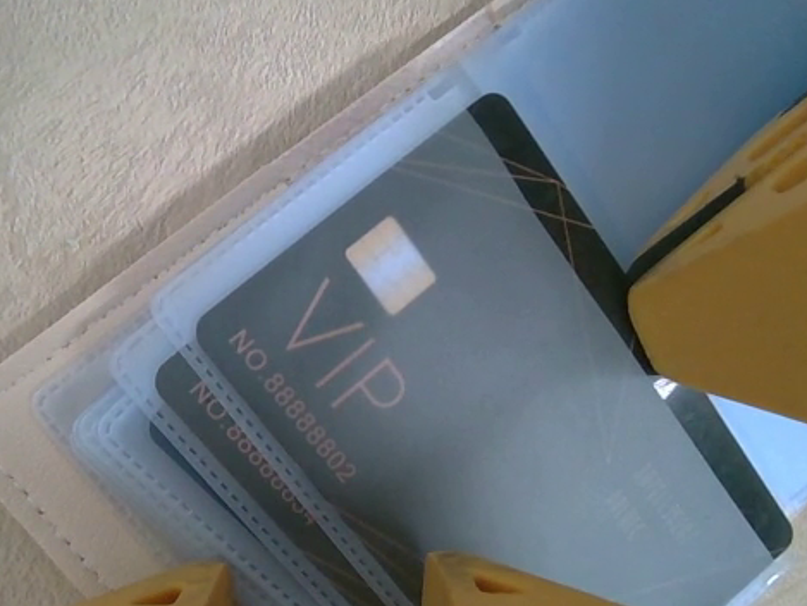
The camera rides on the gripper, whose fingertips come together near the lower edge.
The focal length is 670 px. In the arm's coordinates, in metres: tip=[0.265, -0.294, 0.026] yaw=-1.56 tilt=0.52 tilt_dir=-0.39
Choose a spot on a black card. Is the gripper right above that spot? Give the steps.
Black card: at (462, 379)
Spot straight below the gripper: (319, 580)
Gap right in the picture ≈ 0.019 m
Gap up in the picture ≈ 0.029 m
Picture right, in the arm's axes = (cos(yaw), sin(yaw)) = (cos(-1.56), sin(-1.56)) = (0.011, -1.000)
Picture up, in the arm's axes = (-sin(yaw), cos(yaw)) = (1.000, 0.011)
Move = gap right × picture right + gap up × picture up = 0.019 × (0.011, -1.000) + 0.029 × (1.000, 0.011) = (0.029, -0.019) m
Goal = tip + move = (0.265, -0.294) + (0.029, -0.019) = (0.294, -0.313) m
Distance to move = √(0.029² + (-0.019)²) = 0.035 m
Lined up (within 0.02 m)? 0.035 ≥ 0.02, so no
